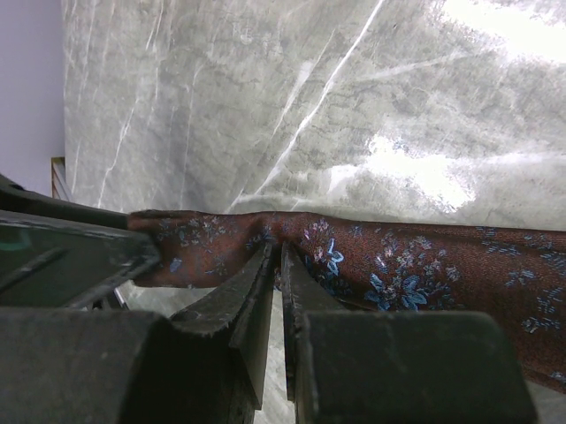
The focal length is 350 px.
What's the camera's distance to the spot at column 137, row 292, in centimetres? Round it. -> Around 33 centimetres.
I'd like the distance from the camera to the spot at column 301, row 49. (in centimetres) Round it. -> Around 13 centimetres.
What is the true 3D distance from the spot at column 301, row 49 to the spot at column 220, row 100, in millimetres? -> Around 60 millimetres.
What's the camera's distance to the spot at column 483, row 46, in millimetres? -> Around 90 millimetres.
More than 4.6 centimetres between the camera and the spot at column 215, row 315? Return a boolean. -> True
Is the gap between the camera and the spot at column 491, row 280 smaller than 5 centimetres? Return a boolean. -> False
